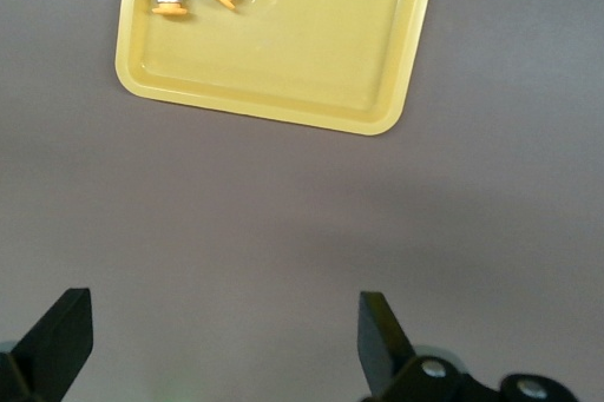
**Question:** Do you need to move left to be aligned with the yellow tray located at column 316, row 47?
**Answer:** no

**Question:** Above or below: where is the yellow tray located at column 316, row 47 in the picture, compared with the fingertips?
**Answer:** above

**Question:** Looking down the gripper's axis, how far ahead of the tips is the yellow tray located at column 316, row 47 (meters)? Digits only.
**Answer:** 0.391

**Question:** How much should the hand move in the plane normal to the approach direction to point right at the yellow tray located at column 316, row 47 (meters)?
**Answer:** right 0.081 / up 0.119

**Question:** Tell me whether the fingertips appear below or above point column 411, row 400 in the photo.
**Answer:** above

